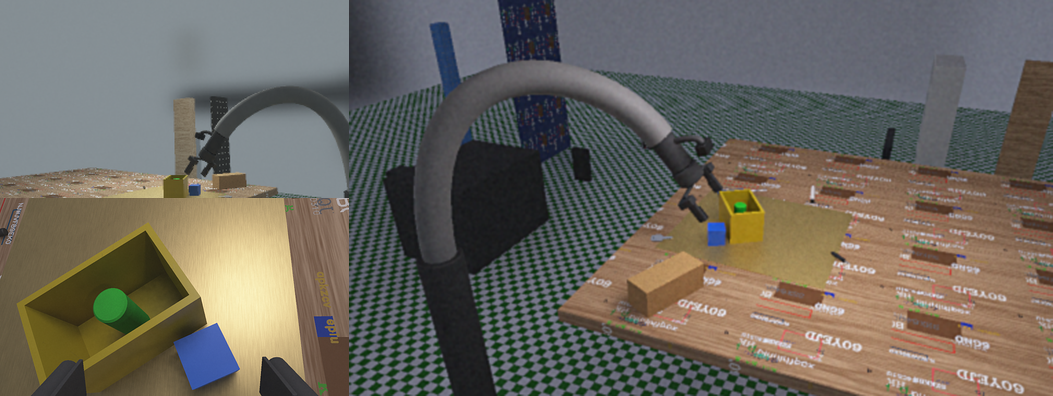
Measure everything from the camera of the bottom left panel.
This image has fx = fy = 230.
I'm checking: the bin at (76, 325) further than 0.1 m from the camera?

yes

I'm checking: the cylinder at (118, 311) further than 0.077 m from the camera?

yes

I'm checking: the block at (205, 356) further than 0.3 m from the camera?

no

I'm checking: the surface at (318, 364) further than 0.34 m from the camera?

no

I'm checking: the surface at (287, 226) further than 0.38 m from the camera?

no

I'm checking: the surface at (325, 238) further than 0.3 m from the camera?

no

